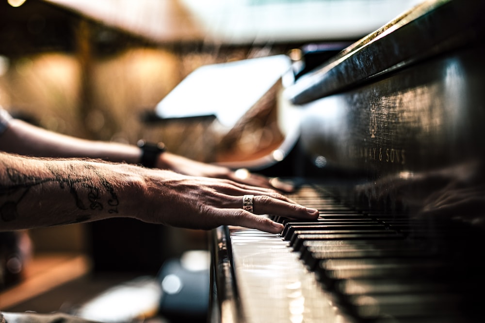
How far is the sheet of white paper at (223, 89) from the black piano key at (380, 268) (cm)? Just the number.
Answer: 105.7
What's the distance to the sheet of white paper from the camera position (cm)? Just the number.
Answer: 147.4
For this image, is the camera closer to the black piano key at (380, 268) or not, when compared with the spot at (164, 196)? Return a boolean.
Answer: true
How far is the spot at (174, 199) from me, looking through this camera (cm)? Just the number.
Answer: 59.6
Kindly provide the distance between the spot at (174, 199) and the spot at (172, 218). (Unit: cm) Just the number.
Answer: 1.7
